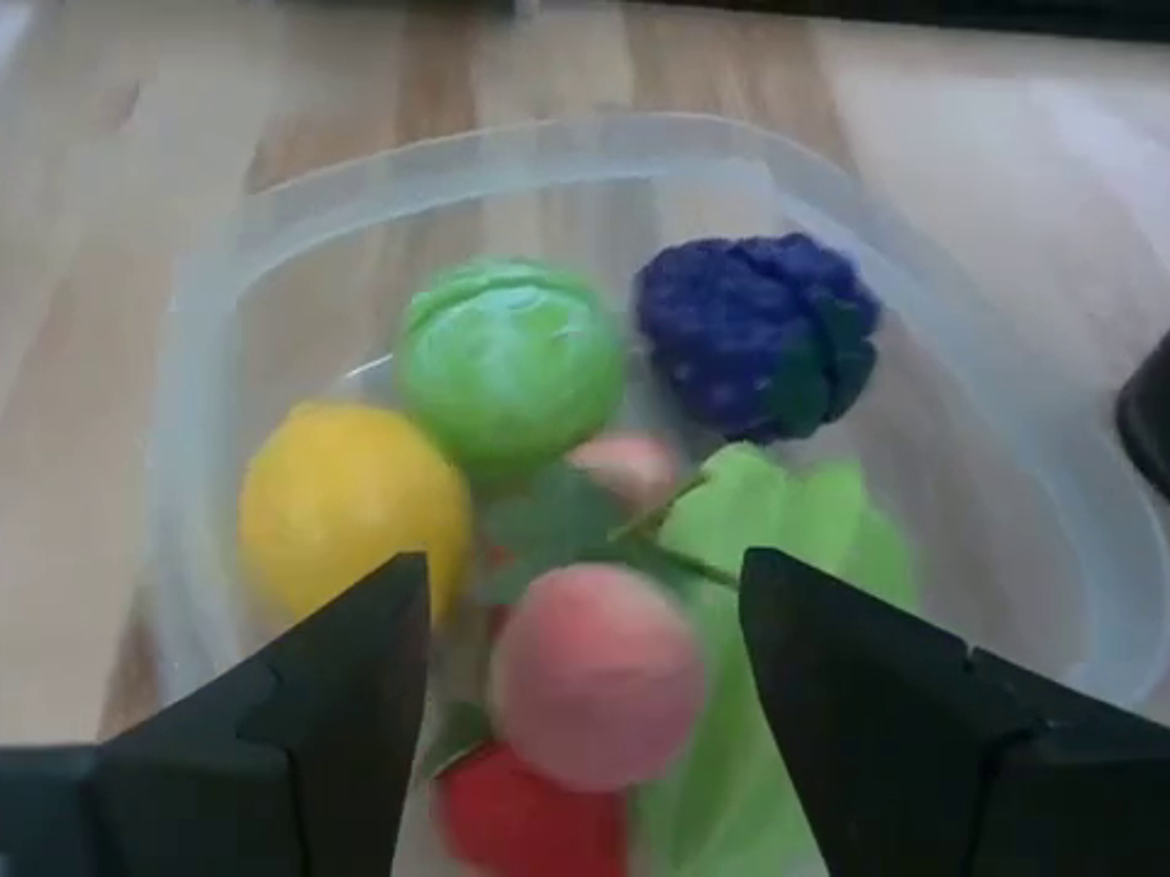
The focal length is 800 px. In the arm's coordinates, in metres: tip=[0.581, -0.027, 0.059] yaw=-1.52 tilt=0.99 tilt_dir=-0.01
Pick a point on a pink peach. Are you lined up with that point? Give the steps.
Pink peach: at (593, 676)
Spot straight below the gripper: (571, 622)
Gap right in the picture ≈ 0.003 m
Gap up in the picture ≈ -0.007 m
Picture right, in the arm's axes = (cos(yaw), sin(yaw)) = (cos(-1.52), sin(-1.52)) = (0.051, -0.999)
Picture up, in the arm's axes = (-sin(yaw), cos(yaw)) = (0.999, 0.051)
Move = gap right × picture right + gap up × picture up = 0.003 × (0.051, -0.999) + (-0.007) × (0.999, 0.051) = (-0.007, -0.003) m
Goal = tip + move = (0.581, -0.027) + (-0.007, -0.003) = (0.574, -0.030) m
Length of the move = √((-0.007)² + (-0.003)²) = 0.008 m
Lined up (within 0.02 m)? 0.008 < 0.02, so yes
